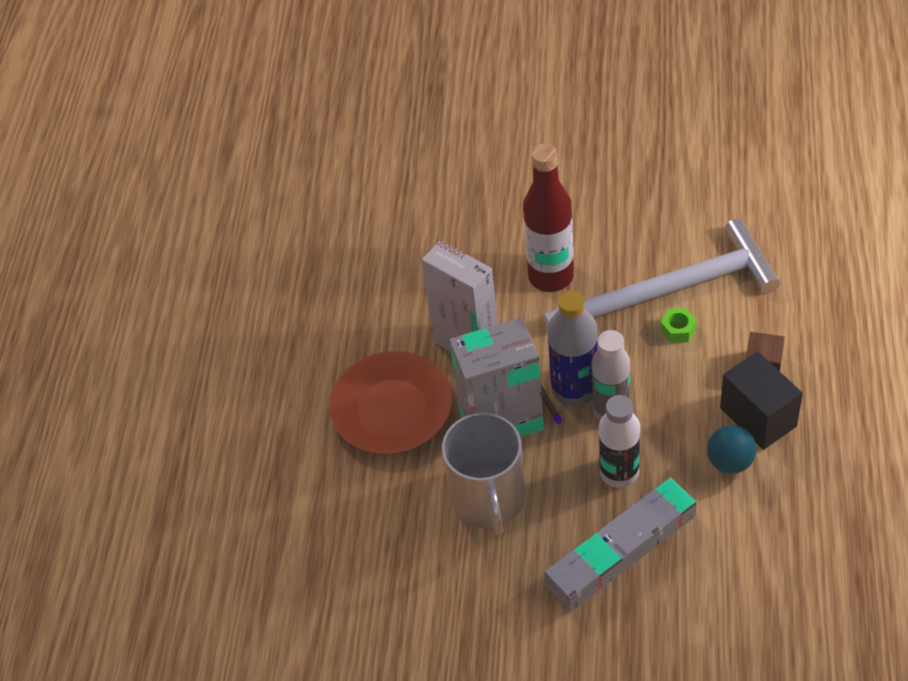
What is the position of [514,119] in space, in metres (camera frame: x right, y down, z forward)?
(0.086, -0.312, 2.246)

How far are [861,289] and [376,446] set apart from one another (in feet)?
2.127

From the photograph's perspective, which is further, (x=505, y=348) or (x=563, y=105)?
(x=563, y=105)

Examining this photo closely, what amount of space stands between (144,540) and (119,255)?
0.451m

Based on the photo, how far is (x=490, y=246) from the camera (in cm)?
211.1

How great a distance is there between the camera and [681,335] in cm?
198.1

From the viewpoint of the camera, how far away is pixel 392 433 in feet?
6.378

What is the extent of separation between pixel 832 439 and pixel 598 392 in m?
0.284

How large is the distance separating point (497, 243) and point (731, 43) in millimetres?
493

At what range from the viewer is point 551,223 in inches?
76.75

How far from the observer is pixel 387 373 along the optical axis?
6.538 feet

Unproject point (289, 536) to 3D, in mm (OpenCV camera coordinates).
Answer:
(-194, 231, 1875)

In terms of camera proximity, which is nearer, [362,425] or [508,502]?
[508,502]

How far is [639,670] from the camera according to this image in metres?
1.738

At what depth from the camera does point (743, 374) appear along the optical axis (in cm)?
187.1

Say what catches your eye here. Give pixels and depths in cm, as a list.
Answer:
- mug (482, 457): 189.8 cm
- hammer (692, 275): 202.6 cm

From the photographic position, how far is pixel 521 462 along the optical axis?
5.942 feet
